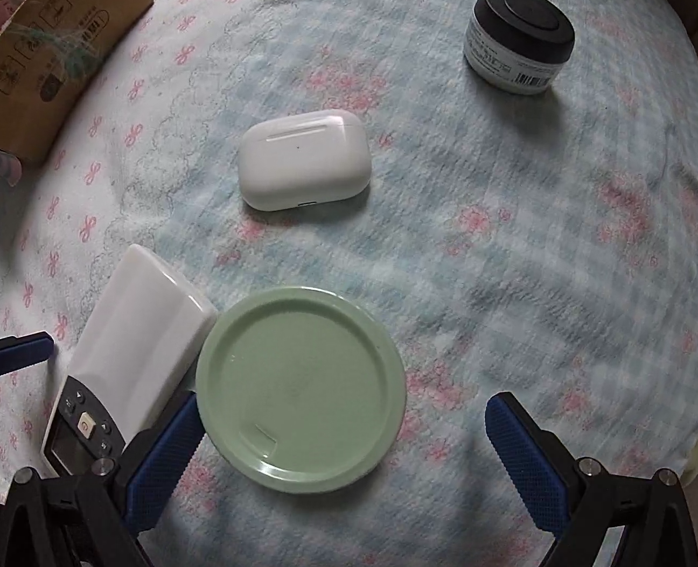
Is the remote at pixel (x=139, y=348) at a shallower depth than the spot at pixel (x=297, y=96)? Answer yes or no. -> Yes.
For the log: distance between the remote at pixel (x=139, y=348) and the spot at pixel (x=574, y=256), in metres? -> 0.212 metres.
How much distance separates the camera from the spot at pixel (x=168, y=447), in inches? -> 3.1 inches.
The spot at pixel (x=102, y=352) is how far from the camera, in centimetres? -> 12.4 centimetres.
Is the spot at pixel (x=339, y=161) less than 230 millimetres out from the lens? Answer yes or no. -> Yes.
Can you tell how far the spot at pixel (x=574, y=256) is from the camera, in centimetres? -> 13.8 centimetres.
